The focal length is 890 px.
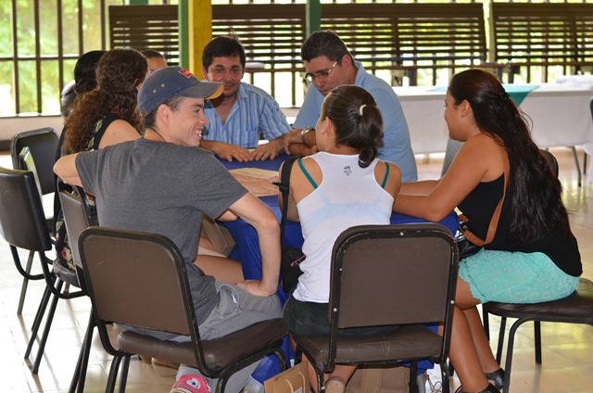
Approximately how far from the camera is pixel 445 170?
14.7 ft

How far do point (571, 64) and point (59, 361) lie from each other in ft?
31.2

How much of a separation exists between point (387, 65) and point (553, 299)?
8940mm

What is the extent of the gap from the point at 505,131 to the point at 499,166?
0.13m

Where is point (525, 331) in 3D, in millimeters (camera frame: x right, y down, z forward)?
(1082, 636, 4184)

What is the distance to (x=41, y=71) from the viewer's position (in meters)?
11.1

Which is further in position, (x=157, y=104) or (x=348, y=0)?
(x=348, y=0)

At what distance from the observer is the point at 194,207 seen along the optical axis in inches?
97.3

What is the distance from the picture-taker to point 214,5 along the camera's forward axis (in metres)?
11.3

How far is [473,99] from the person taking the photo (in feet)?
9.86

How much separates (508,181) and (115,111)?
60.6 inches

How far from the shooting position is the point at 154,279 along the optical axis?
2.38 m

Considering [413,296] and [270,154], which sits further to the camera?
[270,154]

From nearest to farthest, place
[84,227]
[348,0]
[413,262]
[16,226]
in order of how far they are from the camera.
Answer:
[413,262] < [84,227] < [16,226] < [348,0]

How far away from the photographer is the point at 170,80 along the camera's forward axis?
258 centimetres

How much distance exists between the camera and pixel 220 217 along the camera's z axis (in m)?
2.78

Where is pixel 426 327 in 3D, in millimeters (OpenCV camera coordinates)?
(399, 401, 2715)

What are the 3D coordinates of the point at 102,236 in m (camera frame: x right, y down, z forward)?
(-0.52, 0.11, 2.38)

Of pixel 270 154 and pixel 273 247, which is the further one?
pixel 270 154

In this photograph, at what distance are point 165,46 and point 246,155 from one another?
7448 mm

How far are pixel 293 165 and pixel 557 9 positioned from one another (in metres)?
10.2

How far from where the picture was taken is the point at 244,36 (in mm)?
11211

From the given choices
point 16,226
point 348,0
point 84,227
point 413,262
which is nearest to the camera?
point 413,262
